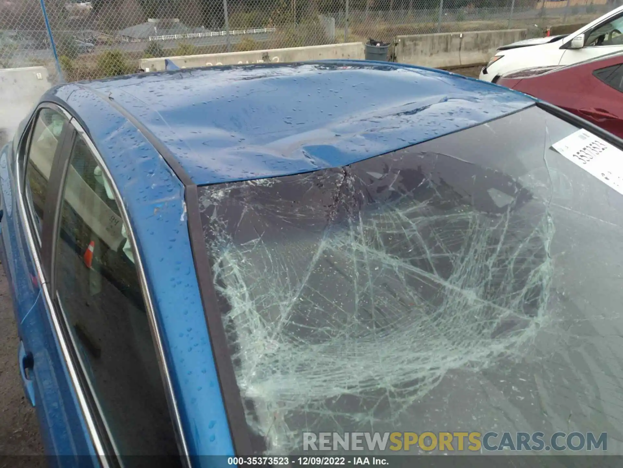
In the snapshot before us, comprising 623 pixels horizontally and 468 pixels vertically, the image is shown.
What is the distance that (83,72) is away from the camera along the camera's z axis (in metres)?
7.79

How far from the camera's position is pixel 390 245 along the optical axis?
1269 millimetres

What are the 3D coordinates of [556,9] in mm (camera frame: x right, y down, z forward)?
(7997, -7319, 14688)

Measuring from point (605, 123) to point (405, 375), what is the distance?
3670mm

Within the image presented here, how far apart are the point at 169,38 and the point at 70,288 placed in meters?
8.23

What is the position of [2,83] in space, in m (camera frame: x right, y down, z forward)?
(-4.68, -2.28, 6.81)

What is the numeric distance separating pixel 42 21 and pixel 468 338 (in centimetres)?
842

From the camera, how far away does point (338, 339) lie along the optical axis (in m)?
1.08

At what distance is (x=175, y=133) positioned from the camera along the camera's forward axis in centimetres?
138

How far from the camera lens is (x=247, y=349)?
999 millimetres

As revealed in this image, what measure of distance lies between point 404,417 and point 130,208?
2.71 feet

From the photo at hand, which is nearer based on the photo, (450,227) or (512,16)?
(450,227)

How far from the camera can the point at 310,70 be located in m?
2.03

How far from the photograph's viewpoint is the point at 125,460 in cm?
102

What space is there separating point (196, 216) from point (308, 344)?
1.35 feet

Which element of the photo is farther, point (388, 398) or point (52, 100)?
point (52, 100)

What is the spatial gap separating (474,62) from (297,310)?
12343 millimetres

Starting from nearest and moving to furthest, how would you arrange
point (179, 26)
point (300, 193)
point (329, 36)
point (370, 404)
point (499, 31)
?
1. point (370, 404)
2. point (300, 193)
3. point (179, 26)
4. point (329, 36)
5. point (499, 31)

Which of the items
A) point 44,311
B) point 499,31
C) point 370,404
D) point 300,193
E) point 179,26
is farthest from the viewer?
point 499,31

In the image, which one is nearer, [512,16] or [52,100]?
[52,100]

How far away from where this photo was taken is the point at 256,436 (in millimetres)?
888

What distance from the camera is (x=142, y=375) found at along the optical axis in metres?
1.08

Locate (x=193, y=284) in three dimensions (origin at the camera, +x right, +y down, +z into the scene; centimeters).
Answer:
(-26, 11, 100)
